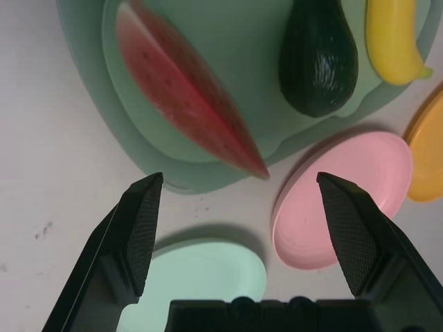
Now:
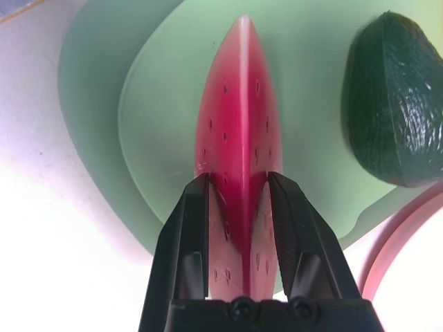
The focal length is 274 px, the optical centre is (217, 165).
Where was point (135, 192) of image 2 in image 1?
[107, 89]
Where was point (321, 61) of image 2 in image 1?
[265, 8]
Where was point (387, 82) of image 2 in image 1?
[306, 31]
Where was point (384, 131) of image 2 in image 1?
[299, 68]
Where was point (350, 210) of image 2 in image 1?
[274, 136]
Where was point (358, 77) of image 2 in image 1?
[289, 25]
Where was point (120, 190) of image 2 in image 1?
[95, 85]
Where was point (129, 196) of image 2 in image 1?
[102, 92]
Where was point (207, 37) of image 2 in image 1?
out of view
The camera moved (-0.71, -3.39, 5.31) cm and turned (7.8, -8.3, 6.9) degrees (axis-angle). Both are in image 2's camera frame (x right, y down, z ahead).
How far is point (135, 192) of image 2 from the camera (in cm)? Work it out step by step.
Same point in image 1: (107, 89)
Lens distortion: small
With the camera's turn undone = (107, 89) rotated by (-7.8, 8.3, -6.9) degrees = (147, 141)
Disparity in y = 141 - 192 = -51 px
Pixels from centre = 141 - 165 = -24 px
Depth = (focal length * move down - pixels from centre * move ahead) / disparity = (274 * (-3.39) - (-24) * 5.31) / (-51) = (-928.86 - (-127.44)) / (-51) = -801.42 / (-51) = 15.7 cm
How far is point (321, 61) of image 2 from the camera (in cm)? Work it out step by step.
Same point in image 1: (265, 8)
Lens distortion: small
With the camera's turn undone = (265, 8) rotated by (-7.8, 8.3, -6.9) degrees = (286, 44)
Disparity in x = 286 - 321 = -35 px
Pixels from centre = 286 - 217 = 69 px
Depth = (focal length * move right - pixels from centre * move ahead) / disparity = (274 * (-0.71) - 69 * 5.31) / (-35) = (-194.54 - 366.39) / (-35) = -560.93 / (-35) = 16.0 cm
